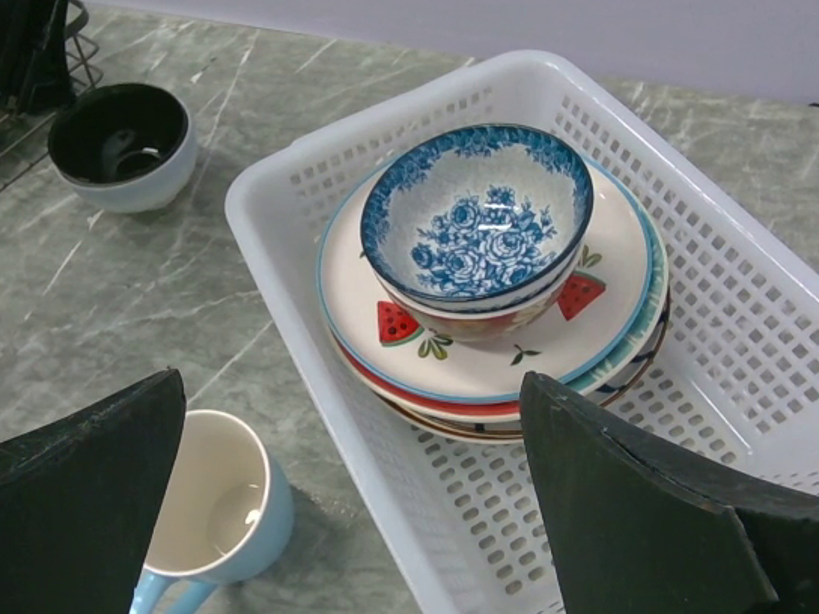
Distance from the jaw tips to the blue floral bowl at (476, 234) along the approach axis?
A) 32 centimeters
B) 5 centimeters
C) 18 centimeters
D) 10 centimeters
C
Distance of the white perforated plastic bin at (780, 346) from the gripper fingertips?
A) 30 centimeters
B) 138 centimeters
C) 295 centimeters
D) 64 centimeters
A
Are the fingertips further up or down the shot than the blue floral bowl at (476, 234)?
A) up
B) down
B
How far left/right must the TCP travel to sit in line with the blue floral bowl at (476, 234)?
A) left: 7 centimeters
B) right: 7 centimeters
B
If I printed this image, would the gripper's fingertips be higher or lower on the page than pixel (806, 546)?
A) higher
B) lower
A
